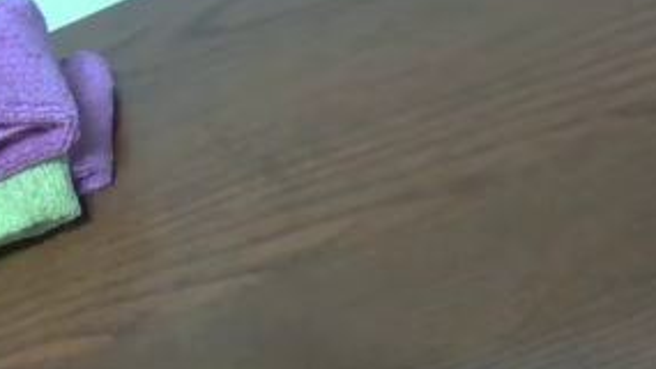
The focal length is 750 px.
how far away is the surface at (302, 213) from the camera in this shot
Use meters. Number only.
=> 0.350
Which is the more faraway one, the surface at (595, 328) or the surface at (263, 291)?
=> surface at (263, 291)
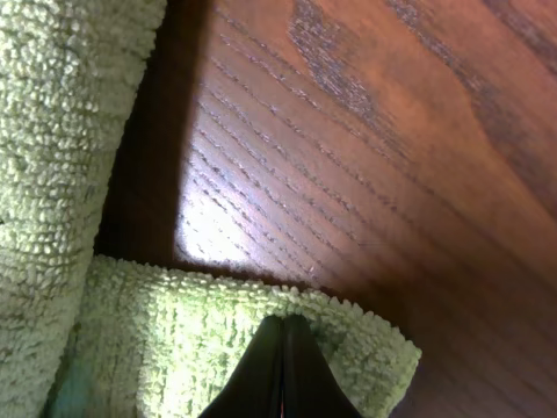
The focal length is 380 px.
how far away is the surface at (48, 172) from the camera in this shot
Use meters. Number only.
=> 0.078
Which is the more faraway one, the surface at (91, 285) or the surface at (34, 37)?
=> surface at (91, 285)
